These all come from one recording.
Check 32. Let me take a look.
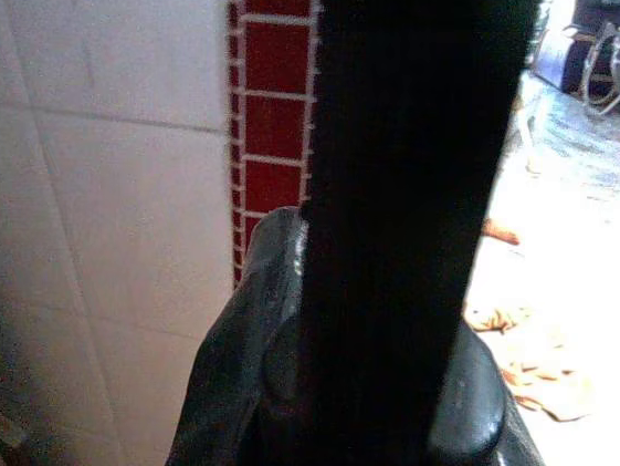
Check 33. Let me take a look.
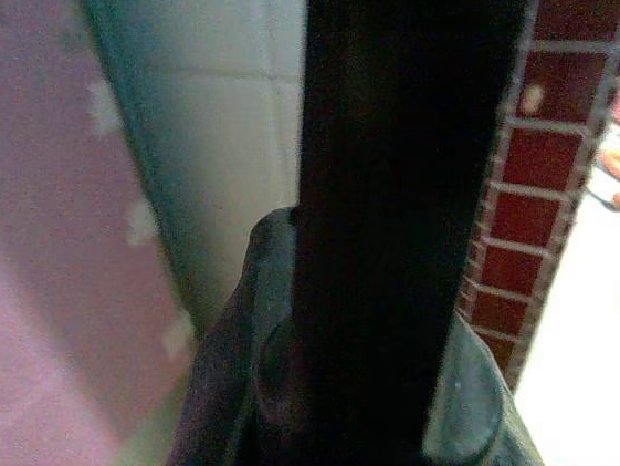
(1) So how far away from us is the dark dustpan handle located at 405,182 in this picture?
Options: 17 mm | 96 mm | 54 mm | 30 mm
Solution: 54 mm
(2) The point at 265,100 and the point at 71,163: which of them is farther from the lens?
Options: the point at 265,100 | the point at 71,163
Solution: the point at 265,100
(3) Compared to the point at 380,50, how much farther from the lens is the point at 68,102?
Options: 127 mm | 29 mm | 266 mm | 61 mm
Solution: 266 mm
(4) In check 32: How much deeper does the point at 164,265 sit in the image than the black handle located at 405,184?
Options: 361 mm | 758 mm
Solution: 361 mm
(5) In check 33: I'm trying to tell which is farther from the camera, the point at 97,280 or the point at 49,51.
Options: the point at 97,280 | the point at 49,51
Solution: the point at 97,280
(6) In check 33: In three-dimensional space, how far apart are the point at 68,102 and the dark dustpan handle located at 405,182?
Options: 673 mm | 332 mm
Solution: 332 mm
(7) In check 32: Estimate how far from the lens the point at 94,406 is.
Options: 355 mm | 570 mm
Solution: 570 mm
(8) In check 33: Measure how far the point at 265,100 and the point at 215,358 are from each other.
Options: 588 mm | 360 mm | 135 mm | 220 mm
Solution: 360 mm
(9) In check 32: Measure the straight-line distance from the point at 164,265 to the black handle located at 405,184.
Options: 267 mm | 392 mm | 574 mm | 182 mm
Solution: 392 mm
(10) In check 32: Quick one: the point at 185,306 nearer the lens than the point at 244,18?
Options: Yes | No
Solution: No
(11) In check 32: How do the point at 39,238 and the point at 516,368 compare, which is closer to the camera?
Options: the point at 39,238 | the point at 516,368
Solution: the point at 39,238
